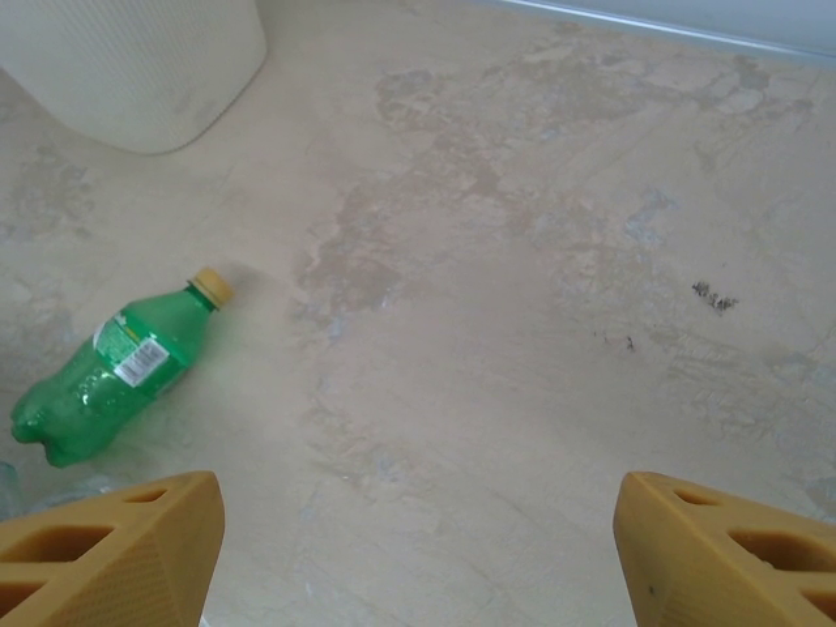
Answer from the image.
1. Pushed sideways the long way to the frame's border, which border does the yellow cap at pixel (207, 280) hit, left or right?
right
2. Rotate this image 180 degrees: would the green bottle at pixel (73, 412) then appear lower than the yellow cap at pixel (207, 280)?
no
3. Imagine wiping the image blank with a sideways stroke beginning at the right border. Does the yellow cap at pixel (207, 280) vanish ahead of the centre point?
no
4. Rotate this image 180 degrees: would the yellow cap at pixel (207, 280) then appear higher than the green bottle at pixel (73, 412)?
no
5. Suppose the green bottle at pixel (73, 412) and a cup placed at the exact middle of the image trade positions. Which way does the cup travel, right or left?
left
